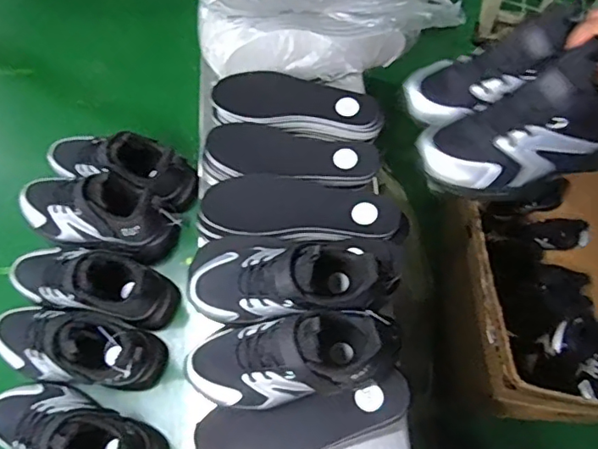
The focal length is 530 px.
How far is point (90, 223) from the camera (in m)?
0.645
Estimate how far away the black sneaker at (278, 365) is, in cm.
52.1
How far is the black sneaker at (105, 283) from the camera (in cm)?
65.3
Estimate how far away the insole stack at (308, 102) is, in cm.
71.8
